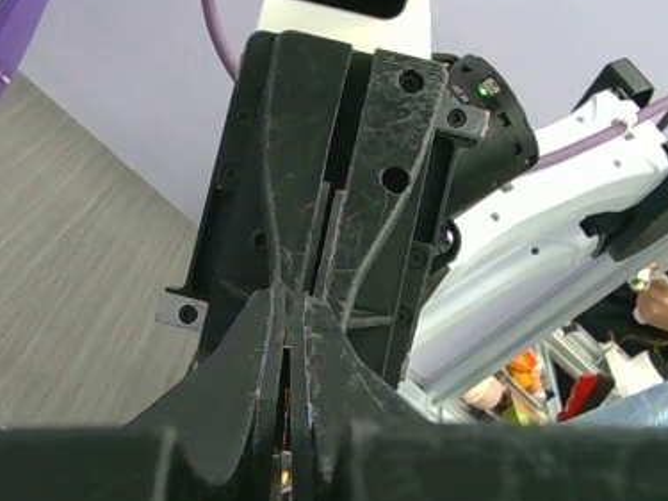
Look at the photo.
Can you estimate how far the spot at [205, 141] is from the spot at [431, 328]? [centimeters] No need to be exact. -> 38 centimeters
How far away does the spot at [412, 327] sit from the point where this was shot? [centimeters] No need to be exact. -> 24 centimeters
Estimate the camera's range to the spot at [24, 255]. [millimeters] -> 600 millimeters
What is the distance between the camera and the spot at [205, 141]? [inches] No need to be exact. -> 32 inches
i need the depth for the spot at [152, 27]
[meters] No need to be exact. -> 0.76 meters
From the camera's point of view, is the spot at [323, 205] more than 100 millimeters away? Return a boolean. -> True
